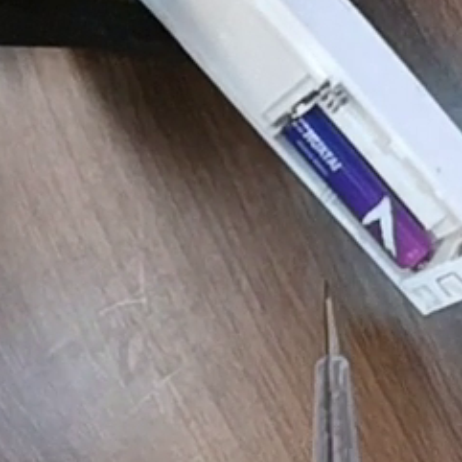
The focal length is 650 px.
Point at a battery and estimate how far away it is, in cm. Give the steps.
Pixel: (313, 137)
Edges: (297, 116), (422, 262)
Apparent span = √((422 − 297)² + (262 − 116)²) = 192 px
True span ≈ 4.3 cm
Depth = focal length × true span ÷ apparent span = 650 × 4.3 ÷ 192 = 14.6 cm
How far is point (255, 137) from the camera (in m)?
0.168
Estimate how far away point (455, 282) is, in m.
0.143
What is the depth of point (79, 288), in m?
0.170
